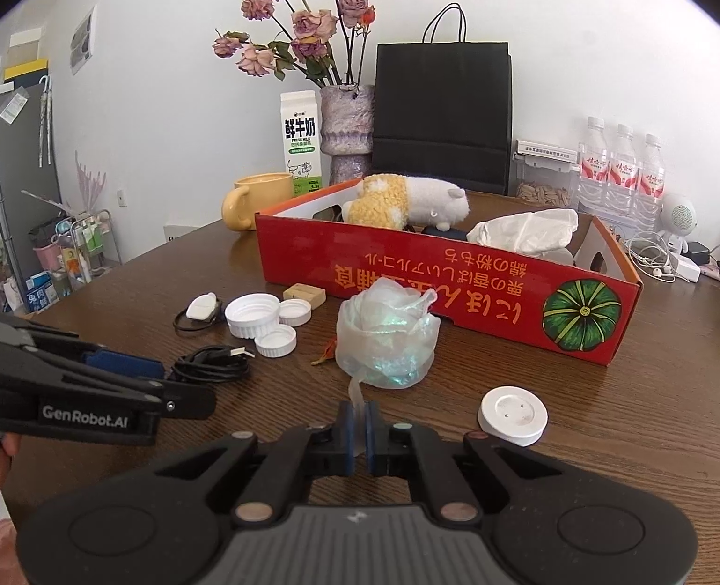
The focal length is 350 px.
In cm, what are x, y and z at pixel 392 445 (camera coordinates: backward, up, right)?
(-9.0, -4.2, 0.9)

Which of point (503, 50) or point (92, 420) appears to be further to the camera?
point (503, 50)

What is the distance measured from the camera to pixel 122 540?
0.117 ft

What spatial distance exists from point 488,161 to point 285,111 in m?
0.387

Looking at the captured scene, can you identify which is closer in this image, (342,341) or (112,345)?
(342,341)

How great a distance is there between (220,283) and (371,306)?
22.1 cm

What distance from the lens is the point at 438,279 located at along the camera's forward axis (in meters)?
0.252

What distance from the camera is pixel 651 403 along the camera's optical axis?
0.174 metres

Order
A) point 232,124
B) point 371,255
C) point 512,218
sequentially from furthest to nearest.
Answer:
point 232,124 → point 512,218 → point 371,255

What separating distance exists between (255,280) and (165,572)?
335mm

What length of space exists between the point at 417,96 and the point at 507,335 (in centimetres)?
49.6

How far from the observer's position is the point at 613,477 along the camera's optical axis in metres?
0.131

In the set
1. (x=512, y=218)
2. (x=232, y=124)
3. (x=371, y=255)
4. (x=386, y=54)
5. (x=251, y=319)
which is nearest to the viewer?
(x=251, y=319)

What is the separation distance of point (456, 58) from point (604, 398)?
57.1cm

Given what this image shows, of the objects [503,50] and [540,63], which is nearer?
[503,50]

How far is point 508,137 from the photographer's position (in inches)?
20.06

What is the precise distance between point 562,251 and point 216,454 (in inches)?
10.57

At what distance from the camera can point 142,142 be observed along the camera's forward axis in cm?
111.9

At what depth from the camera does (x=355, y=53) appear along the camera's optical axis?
643 mm

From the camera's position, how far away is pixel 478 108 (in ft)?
1.671

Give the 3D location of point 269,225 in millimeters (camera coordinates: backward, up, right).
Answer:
(-306, 62, -82)

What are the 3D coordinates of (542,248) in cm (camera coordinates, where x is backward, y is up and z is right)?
(-23.6, 3.5, 13.7)

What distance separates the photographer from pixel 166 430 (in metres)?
0.172
